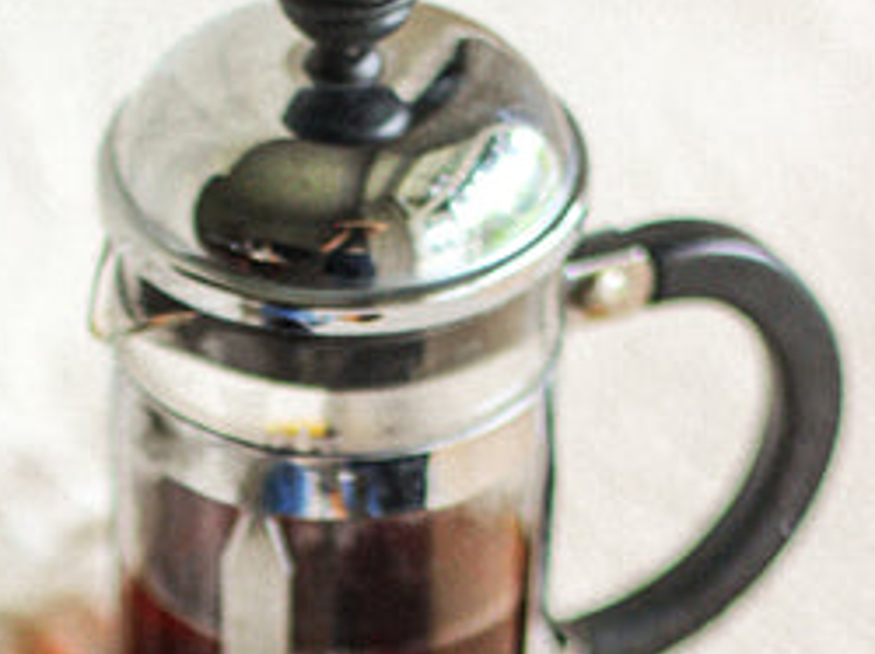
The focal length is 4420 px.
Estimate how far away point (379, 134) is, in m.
0.762
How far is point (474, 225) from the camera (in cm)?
76.1
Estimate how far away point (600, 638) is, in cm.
85.9
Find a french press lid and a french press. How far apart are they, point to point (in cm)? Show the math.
French press lid: pixel (341, 148), depth ~ 76.0 cm
French press: pixel (369, 435), depth ~ 79.5 cm
Offset in the image plane ~ 4.6 cm
Depth offset = 79.5 - 76.0 = 3.5 cm
Straight-line distance = sqrt(offset in the image plane**2 + depth offset**2) = sqrt(4.6**2 + 3.5**2) = 5.8 cm
